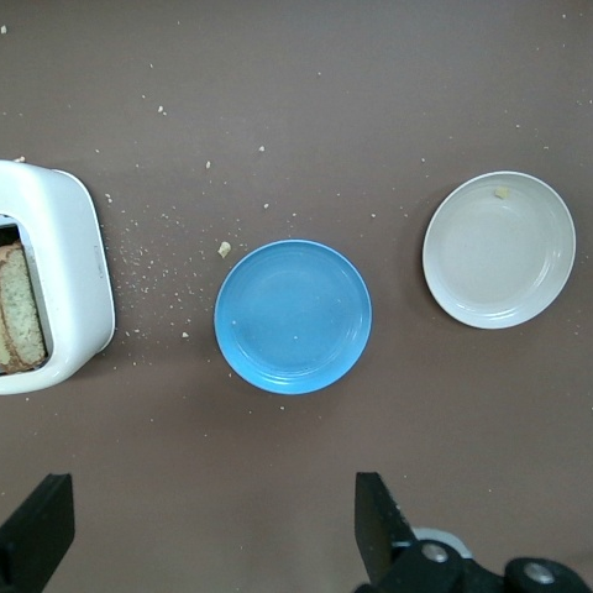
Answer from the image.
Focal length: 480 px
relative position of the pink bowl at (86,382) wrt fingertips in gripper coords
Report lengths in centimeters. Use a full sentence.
I'd need a view that shows the pink bowl, and this one doesn't.
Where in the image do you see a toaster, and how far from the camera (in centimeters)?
(69,266), 46.5 cm
